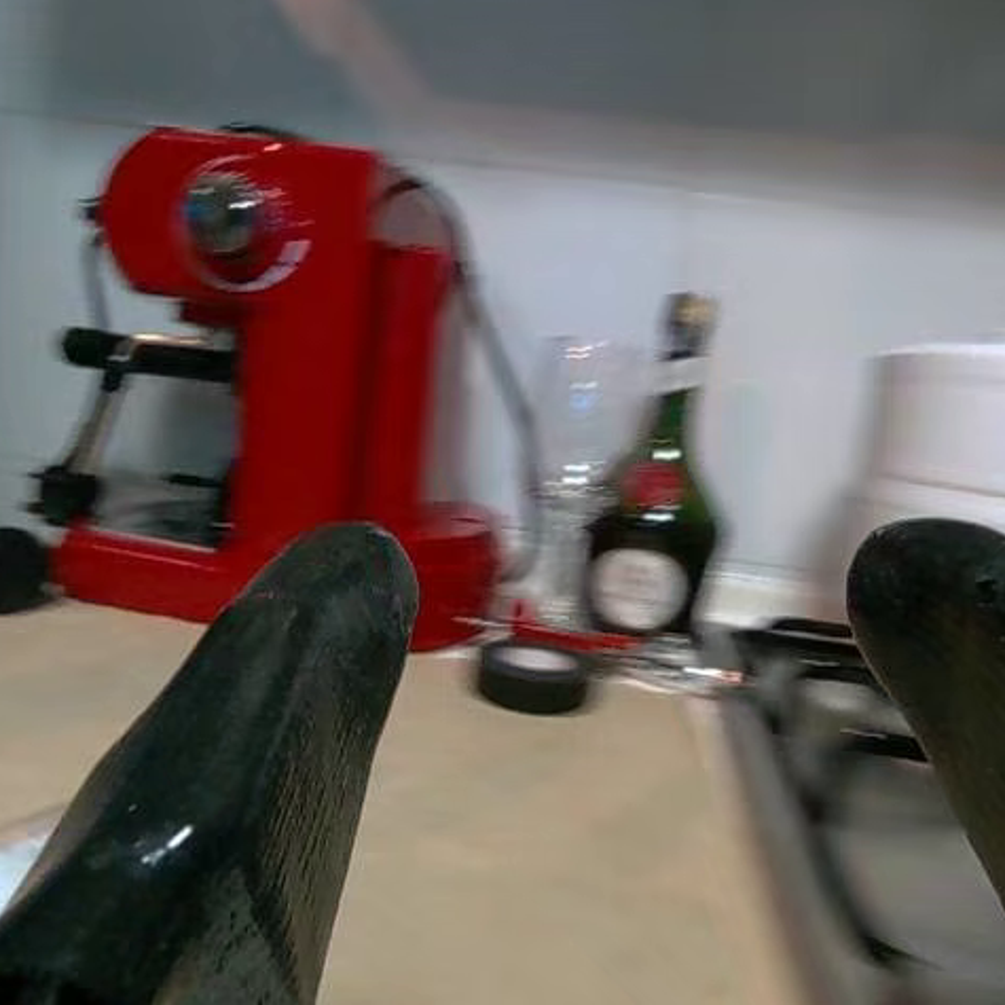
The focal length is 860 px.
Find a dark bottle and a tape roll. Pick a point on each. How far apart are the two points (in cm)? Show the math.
Dark bottle: at (652, 521), depth ≈ 57.7 cm
Tape roll: at (534, 675), depth ≈ 44.3 cm
Offset across the image ≈ 10.5 cm
Depth offset = 57.7 - 44.3 = 13.4 cm
Total distance = √(offset across the image² + depth offset²) = √(10.5² + 13.4²) = 17.0 cm
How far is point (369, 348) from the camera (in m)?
0.494
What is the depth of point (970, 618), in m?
0.079
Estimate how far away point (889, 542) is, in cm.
9.6
